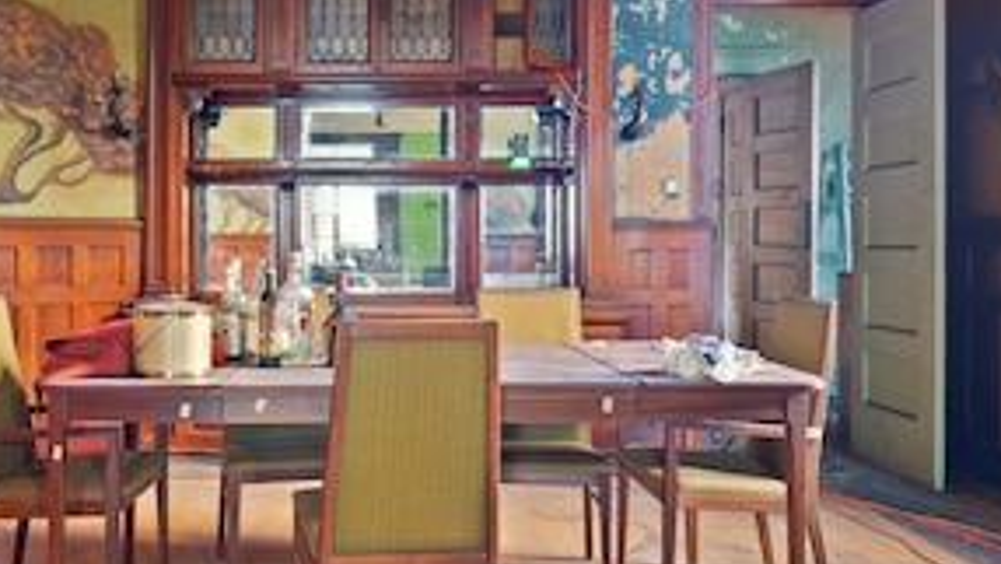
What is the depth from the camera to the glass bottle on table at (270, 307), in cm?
275.1
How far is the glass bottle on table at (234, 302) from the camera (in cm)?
286.7
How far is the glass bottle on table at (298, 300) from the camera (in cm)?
277.7
